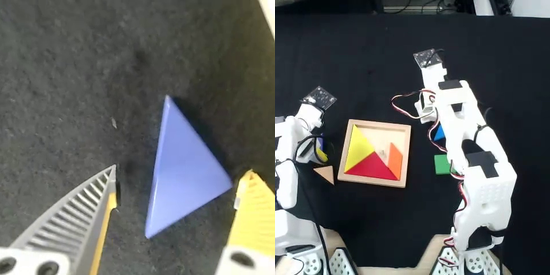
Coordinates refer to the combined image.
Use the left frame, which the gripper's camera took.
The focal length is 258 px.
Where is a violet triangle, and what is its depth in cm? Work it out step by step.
Position in the image: (185, 172)
Edges: (154, 166), (231, 177)
Apparent size = sqrt((231 - 154)^2 + (177 - 166)^2) = 78 px
Actual size ≈ 3.7 cm
Distance from the camera = focal length * actual size / apparent size = 258 * 3.7 / 78 = 12.2 cm
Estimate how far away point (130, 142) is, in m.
0.129
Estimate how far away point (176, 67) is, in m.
0.115
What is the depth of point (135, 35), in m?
0.115
